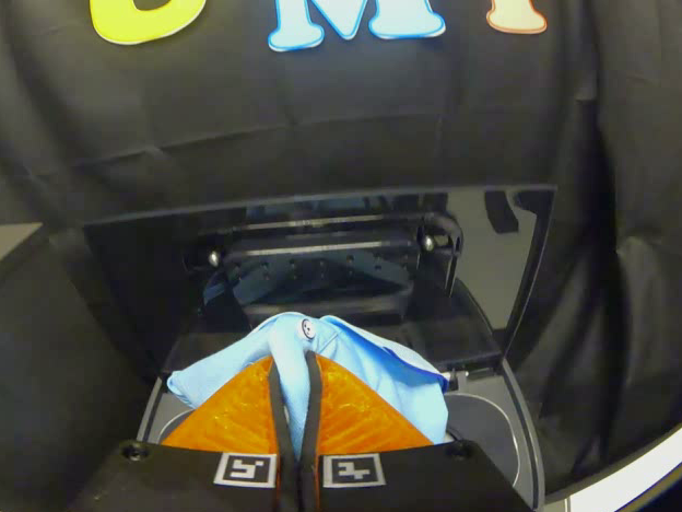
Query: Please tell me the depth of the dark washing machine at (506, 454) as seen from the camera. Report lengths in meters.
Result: Roughly 0.246 meters
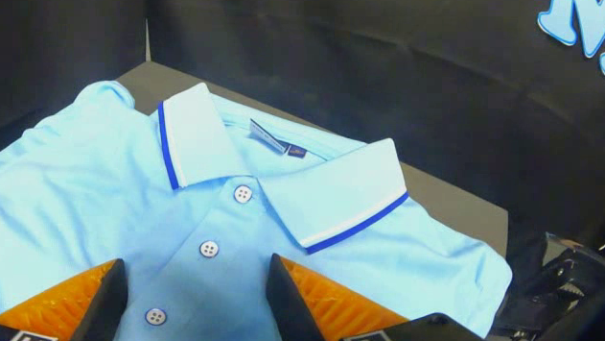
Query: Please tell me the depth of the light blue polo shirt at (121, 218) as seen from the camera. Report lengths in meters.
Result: Roughly 0.147 meters
